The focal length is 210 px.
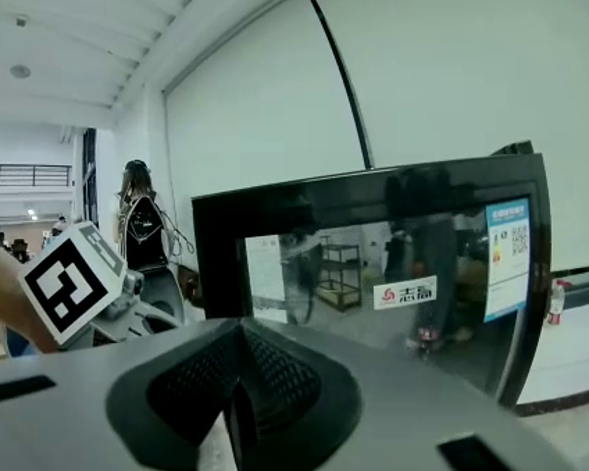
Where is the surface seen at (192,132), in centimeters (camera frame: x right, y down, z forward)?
(-85.6, -89.8, 153.1)

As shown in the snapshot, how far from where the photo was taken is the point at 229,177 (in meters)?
1.389

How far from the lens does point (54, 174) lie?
3.563 metres

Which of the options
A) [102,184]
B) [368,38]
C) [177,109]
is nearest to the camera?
[368,38]

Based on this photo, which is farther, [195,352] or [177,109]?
[177,109]

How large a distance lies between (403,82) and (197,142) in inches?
59.25

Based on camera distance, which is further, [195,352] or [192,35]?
[192,35]

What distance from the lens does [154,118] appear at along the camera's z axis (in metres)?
1.608

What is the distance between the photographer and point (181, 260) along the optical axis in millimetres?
1766

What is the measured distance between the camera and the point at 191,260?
1693mm

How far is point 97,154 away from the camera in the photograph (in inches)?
96.92

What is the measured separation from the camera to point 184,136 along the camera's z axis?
1591 millimetres

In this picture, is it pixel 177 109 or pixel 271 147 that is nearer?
pixel 271 147

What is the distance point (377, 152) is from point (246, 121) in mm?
855

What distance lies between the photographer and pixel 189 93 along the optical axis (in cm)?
150.0

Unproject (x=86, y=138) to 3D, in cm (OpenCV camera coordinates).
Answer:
(-610.1, -290.2, 389.1)

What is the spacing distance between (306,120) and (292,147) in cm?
17.5

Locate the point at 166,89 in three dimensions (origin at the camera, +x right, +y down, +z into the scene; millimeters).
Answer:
(-1307, -1580, 1639)

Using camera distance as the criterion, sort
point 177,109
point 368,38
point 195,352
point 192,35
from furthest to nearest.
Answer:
1. point 177,109
2. point 192,35
3. point 368,38
4. point 195,352

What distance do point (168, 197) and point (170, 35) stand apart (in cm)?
157.6

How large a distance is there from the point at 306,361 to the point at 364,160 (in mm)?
1062

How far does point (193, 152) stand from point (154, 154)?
486 millimetres

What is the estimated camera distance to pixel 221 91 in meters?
1.326
